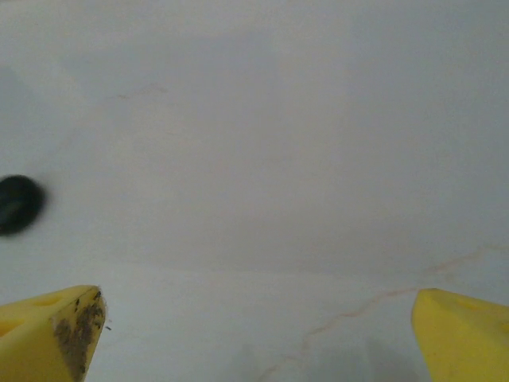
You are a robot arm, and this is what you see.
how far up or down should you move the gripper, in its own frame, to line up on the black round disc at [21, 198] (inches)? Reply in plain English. In the end effector's frame, the vertical correction needed to align with the black round disc at [21, 198] is 1.4 in down.
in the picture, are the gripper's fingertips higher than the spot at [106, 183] No.
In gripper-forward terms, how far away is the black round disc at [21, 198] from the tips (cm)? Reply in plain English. Along the gripper's pointing direction, the black round disc at [21, 198] lies ahead of the fingertips by 12.9 cm.
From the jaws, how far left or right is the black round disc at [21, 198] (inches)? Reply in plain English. The lateral shift required before the jaws line up with the black round disc at [21, 198] is 6.8 in to the left.
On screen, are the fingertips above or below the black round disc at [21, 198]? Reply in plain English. The fingertips appear below the black round disc at [21, 198] in the picture.
